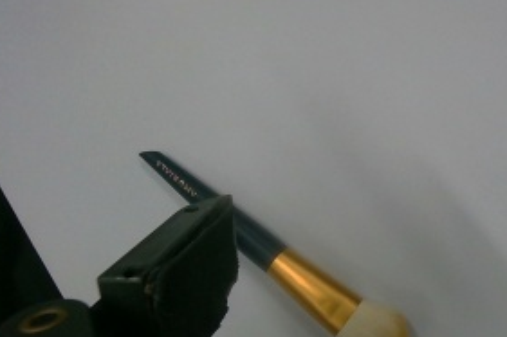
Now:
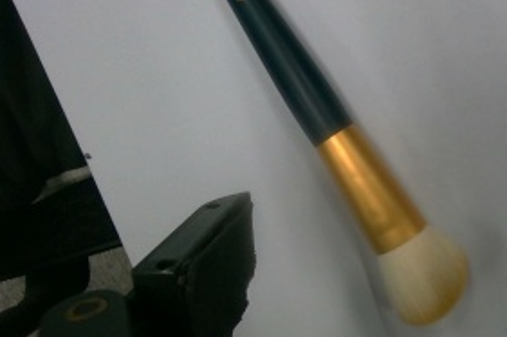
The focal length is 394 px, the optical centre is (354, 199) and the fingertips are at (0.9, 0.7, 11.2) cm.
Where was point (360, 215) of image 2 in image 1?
[311, 307]
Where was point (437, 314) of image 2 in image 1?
out of view
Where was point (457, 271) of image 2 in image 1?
[400, 326]
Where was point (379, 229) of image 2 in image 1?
[328, 312]
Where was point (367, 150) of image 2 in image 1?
[301, 260]
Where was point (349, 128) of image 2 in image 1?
[285, 251]
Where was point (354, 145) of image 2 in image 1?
[291, 259]
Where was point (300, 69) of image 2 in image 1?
[241, 223]
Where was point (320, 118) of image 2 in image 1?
[263, 249]
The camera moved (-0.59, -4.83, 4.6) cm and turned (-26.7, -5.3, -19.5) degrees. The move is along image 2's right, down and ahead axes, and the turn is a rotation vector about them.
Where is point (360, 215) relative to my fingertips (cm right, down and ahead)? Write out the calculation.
Same point in image 1: (311, 307)
Lens distortion: small
With the camera's turn undone = (311, 307) rotated by (26.7, 5.3, 19.5) degrees = (346, 109)
Parallax in y = 109 - 215 = -106 px
Pixels from centre = 109 - 199 = -90 px
Depth = (focal length * move down - pixels from centre * move ahead) / parallax = (394 * (-4.83) - (-90) * 4.6) / (-106) = (-1903.02 - (-414)) / (-106) = -1489.02 / (-106) = 14.0 cm
Right of the camera = (x - centre x) * depth / focal length = (360 - 354) * 14.0 / 394 = 0.2 cm
Down from the camera = (y - centre y) * depth / focal length = (215 - 199) * 14.0 / 394 = 0.6 cm
From the fingertips = (right, down, depth) - fingertips = (0.2, 0.6, 14.0) - (0.9, 0.7, 11.2) = (-0.7, -0.1, 2.8) cm
Is that point where the fingertips would close? no
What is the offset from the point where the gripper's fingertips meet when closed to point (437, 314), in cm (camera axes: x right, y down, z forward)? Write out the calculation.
Same point in image 1: out of view, so can't triangulate
Depth by eye ~ 14.2 cm
Right of the camera = (x - centre x) * depth / focal length = (437 - 354) * 14.2 / 394 = 3.0 cm
Down from the camera = (y - centre y) * depth / focal length = (314 - 199) * 14.2 / 394 = 4.1 cm
From the fingertips = (right, down, depth) - fingertips = (3.0, 4.1, 14.2) - (0.9, 0.7, 11.2) = (2.1, 3.4, 3.0) cm
Is that point where the fingertips would close? no
